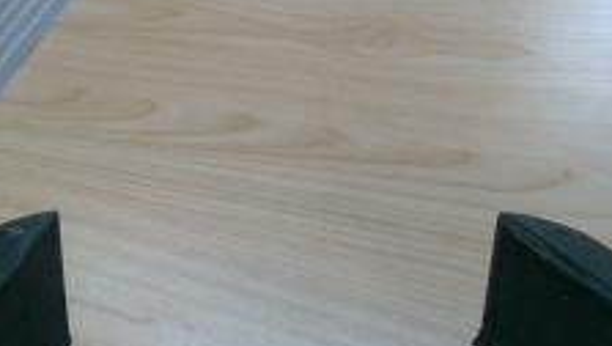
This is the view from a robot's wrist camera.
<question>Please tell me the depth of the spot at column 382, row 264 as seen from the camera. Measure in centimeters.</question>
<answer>roughly 20.3 cm</answer>
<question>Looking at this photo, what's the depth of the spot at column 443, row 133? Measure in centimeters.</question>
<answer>roughly 23.4 cm</answer>
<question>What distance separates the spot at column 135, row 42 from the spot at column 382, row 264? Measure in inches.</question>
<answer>roughly 6.8 in</answer>
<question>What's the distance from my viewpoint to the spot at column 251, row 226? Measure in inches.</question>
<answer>roughly 8.6 in</answer>
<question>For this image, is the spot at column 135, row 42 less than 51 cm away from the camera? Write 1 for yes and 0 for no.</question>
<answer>1</answer>
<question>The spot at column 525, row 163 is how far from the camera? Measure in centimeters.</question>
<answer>roughly 22.1 cm</answer>
